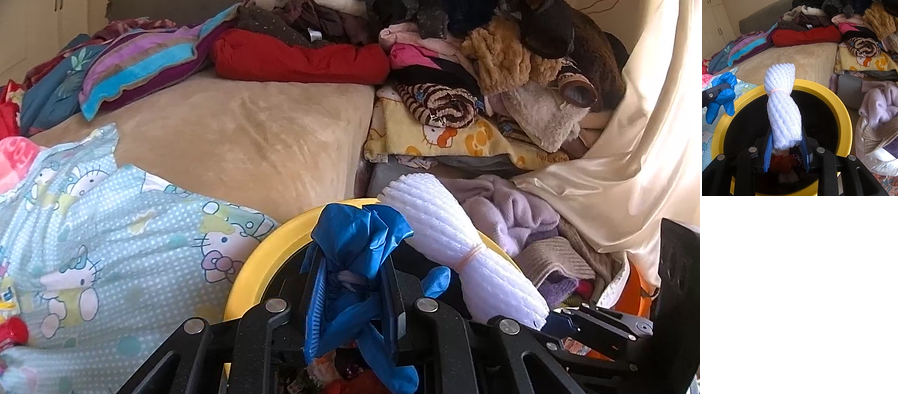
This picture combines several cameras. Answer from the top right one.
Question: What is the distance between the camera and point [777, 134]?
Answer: Maybe 9 cm.

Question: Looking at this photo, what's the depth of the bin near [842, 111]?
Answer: Its depth is about 17 cm.

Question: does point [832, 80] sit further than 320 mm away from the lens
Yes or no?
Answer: Yes

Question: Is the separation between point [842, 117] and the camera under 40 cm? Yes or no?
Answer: Yes

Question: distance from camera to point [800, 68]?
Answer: 45 cm from the camera.

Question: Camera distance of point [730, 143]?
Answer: Point [730, 143] sits about 19 cm away.

